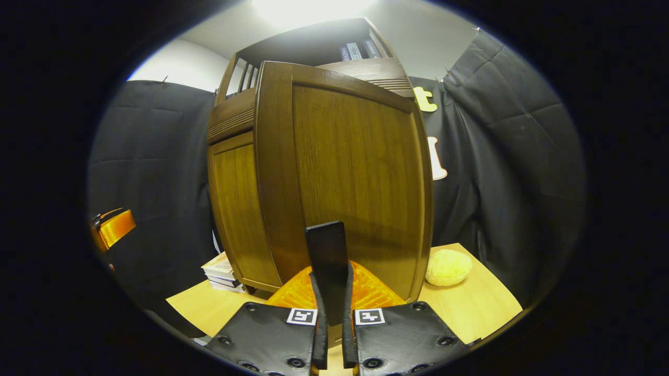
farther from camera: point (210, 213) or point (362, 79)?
point (210, 213)
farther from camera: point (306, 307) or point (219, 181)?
point (219, 181)
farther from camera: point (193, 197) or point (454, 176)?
point (454, 176)
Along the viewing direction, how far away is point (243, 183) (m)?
about 0.367 meters
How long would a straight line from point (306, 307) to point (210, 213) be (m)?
about 1.204 meters
